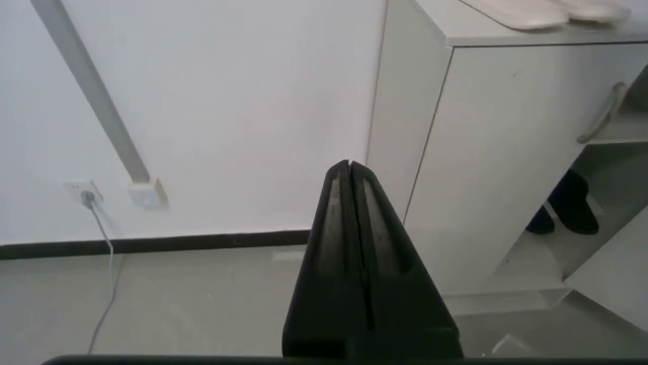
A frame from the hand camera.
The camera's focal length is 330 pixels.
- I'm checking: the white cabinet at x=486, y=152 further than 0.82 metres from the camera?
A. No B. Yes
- A
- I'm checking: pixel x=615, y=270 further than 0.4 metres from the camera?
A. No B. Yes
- B
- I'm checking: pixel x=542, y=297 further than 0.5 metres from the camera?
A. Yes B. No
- A
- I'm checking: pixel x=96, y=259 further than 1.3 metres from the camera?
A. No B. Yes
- A
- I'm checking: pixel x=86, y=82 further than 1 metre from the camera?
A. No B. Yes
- A
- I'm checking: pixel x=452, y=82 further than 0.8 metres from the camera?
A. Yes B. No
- B
